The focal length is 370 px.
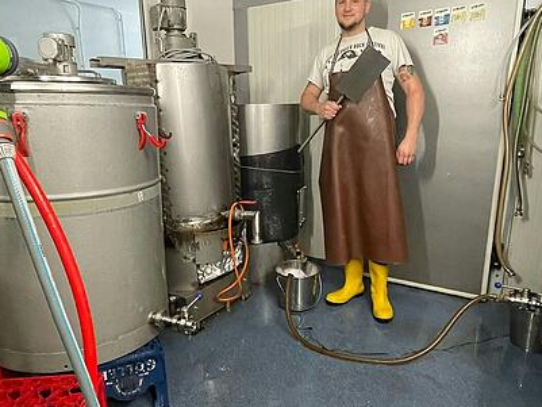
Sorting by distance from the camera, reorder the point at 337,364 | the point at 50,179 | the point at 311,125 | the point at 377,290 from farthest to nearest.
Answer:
the point at 311,125
the point at 377,290
the point at 337,364
the point at 50,179

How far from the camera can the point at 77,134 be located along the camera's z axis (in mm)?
991

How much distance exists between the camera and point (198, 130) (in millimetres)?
1533

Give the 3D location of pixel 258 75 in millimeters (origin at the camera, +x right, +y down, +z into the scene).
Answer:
(-86, -891, 2469)

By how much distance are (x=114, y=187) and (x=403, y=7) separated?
178cm

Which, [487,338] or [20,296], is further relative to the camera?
[487,338]

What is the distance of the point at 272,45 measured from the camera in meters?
2.36

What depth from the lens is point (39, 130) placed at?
951 mm

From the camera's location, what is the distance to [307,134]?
231 centimetres

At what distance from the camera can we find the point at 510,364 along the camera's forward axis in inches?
62.0

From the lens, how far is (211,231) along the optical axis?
1652 mm

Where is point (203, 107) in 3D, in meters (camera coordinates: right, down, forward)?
(-0.29, -0.41, 1.52)

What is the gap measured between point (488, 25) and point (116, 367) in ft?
7.22

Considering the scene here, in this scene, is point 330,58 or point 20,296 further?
point 330,58

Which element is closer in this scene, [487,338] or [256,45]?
[487,338]

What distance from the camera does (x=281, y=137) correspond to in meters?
1.91

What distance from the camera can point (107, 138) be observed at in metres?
1.04

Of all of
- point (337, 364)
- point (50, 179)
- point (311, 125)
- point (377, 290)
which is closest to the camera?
point (50, 179)

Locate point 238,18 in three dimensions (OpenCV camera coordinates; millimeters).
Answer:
(-225, -1279, 2432)

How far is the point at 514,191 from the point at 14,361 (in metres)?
2.24

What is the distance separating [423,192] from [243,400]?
4.68 ft

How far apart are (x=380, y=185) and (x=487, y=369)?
84cm

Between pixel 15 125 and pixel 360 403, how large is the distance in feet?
4.58
